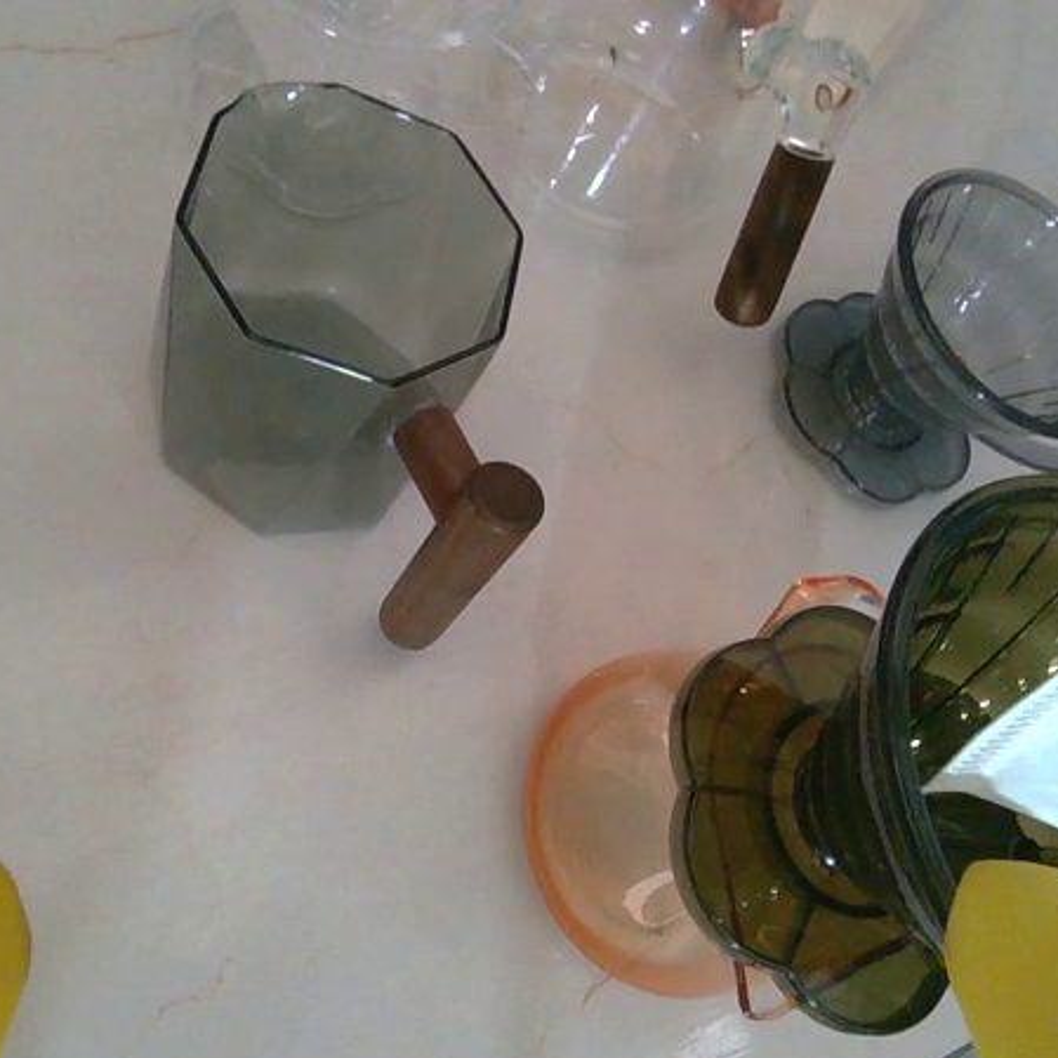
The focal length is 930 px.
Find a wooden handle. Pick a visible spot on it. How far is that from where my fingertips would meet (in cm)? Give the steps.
Where the fingertips would meet: at (487, 908), depth ~ 9.4 cm
Wooden handle: at (792, 182), depth ~ 30.1 cm
Forward = object depth - fingertip depth = 30.1 - 9.4 = 20.7 cm
Right of the fingertips ~ 10.3 cm
Down from the fingertips ~ -16.0 cm
Distance = sqrt(forward**2 + right**2 + down**2) = sqrt(20.7**2 + 10.3**2 + (-16.0)**2) = 28.1 cm
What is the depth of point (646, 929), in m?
0.28
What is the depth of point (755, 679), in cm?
22.1
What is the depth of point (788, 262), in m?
0.32
